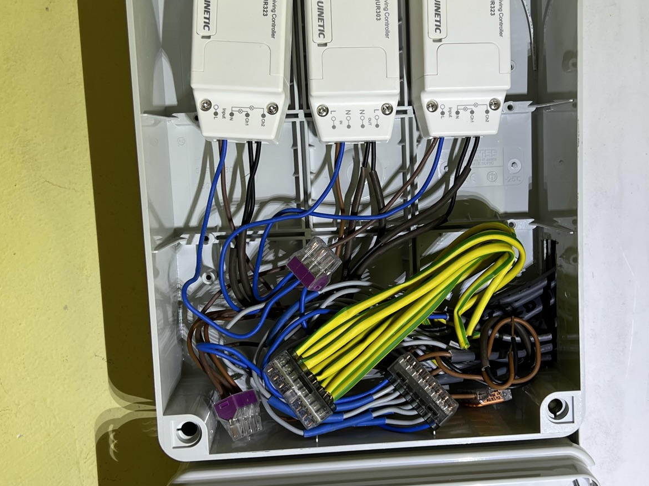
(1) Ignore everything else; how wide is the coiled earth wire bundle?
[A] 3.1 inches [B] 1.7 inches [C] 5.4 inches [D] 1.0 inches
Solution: [B]
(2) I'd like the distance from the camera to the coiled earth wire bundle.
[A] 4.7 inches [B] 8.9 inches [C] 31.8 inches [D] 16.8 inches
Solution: [D]
